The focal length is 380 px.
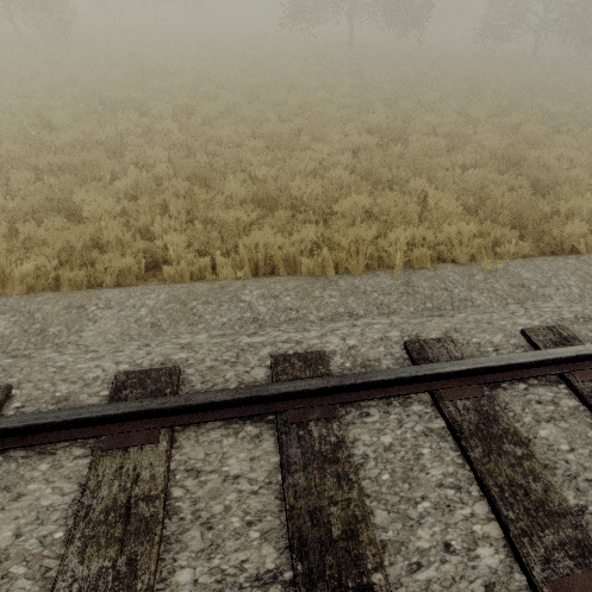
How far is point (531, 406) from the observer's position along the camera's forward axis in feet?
9.86

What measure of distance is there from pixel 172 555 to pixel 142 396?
3.65 feet

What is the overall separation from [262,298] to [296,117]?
347 inches

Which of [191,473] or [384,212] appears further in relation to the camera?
[384,212]

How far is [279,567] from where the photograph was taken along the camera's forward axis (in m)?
2.20

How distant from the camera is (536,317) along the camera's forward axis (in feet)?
12.6

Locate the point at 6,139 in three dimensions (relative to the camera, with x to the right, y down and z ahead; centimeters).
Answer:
(-621, -339, 839)

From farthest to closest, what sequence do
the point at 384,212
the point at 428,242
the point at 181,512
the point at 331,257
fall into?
the point at 384,212
the point at 428,242
the point at 331,257
the point at 181,512

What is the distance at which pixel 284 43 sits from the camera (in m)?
28.3

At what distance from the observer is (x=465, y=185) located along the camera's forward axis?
7.12m

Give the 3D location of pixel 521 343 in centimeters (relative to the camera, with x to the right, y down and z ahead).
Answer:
(215, 45, 355)

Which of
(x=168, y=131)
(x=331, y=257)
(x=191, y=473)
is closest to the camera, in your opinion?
(x=191, y=473)

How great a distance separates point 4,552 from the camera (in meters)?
2.27

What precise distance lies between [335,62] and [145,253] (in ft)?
71.6

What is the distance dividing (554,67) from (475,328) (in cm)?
3023

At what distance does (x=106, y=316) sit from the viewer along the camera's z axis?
13.1 feet

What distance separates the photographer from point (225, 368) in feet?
10.8

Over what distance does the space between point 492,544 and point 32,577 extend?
8.29ft

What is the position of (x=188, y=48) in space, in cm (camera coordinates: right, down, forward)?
(-686, -1600, 2397)

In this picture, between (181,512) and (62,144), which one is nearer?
(181,512)

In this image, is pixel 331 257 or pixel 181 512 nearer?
pixel 181 512

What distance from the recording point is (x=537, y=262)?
16.5 ft

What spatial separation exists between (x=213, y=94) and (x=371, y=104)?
5.19 m
